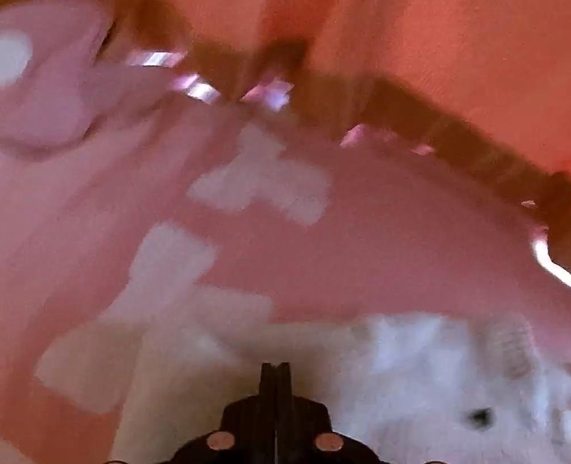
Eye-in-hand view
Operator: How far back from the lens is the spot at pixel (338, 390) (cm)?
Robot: The camera is 15.1 centimeters from the spot at pixel (338, 390).
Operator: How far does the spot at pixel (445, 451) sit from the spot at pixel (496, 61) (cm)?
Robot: Estimated: 28.7 centimeters.
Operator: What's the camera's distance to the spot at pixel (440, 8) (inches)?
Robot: That's 8.1 inches.
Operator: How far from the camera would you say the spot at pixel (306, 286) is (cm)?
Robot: About 19.8 centimeters.
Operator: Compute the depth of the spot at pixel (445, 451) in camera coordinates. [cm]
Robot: That's 13.6 centimeters.
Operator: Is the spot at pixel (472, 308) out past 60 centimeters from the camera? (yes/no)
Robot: no
